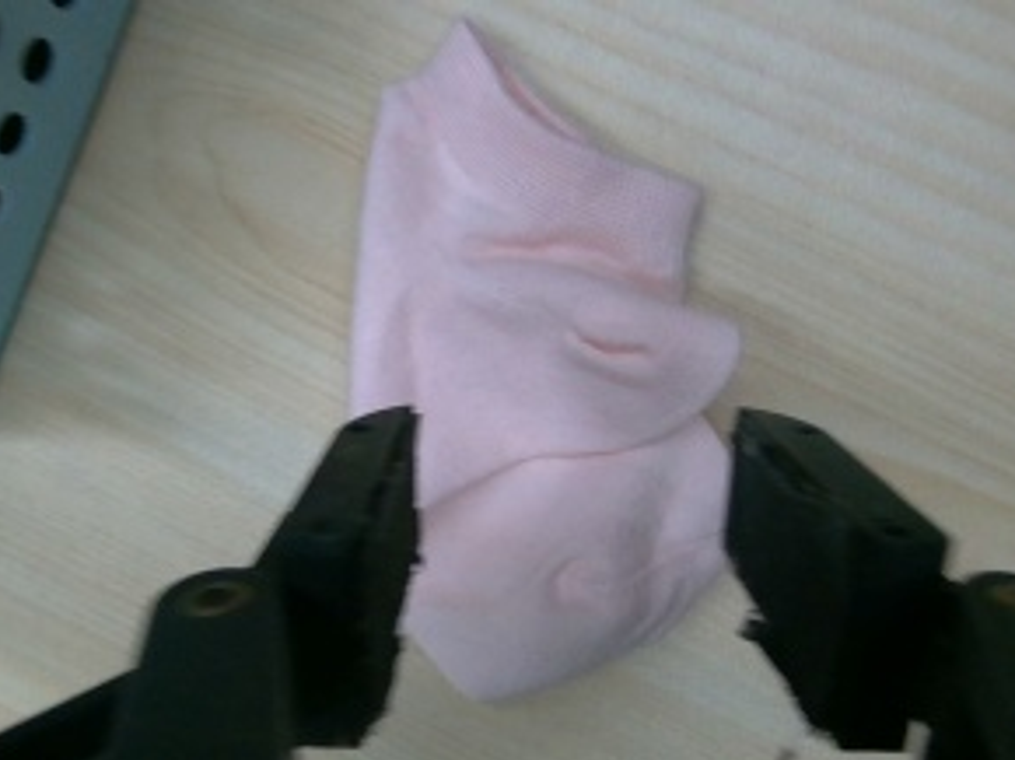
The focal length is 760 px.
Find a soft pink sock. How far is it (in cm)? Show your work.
Position in the image: (537, 436)
Opposite edges: (516, 694), (563, 122)
Apparent size = sqrt((563 - 516)**2 + (694 - 122)**2) = 574 px
Physical size ~ 12.3 cm
Distance = focal length * physical size / apparent size = 760 * 12.3 / 574 = 16.3 cm
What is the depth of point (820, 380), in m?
0.163
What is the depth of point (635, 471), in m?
0.153
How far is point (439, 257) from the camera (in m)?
0.154
